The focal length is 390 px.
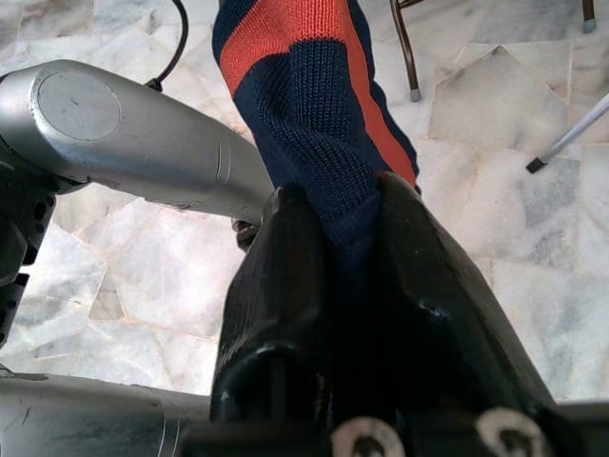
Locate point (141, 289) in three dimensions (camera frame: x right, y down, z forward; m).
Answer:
(-0.421, 0.168, 0.981)

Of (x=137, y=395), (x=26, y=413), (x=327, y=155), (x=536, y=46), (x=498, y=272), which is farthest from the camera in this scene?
(x=536, y=46)

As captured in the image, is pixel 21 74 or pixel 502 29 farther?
pixel 502 29

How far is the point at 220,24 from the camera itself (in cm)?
9.9

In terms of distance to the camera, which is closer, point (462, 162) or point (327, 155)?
point (327, 155)

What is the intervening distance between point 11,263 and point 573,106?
1.097m

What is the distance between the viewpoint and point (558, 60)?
95.1cm

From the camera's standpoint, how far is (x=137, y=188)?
12.54 inches

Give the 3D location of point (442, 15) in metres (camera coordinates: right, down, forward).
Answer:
(0.390, -0.590, 1.078)

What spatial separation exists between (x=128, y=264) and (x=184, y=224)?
181mm

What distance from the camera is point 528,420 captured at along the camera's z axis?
0.063 m

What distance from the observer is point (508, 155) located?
2.933ft

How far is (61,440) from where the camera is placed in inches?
8.99

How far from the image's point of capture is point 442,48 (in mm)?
1037

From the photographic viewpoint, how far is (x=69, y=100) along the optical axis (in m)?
0.264

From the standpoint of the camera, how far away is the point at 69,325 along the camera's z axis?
0.996 metres

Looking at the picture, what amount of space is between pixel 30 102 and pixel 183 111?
0.106m

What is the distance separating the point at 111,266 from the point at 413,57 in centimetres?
99.6

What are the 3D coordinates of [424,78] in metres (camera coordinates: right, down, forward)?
(0.318, -0.388, 1.016)

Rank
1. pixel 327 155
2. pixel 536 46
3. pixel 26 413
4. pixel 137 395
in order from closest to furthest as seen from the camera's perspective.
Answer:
1. pixel 327 155
2. pixel 26 413
3. pixel 137 395
4. pixel 536 46

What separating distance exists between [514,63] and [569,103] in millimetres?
169

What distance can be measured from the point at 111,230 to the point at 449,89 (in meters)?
0.985

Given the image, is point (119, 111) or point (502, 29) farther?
point (502, 29)
